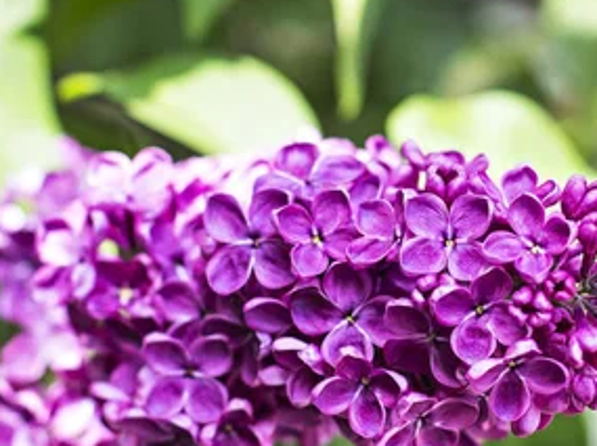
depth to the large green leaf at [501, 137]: 19.7 inches.
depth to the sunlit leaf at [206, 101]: 19.1 inches.
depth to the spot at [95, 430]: 16.7 inches.
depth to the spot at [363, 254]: 14.9 inches.
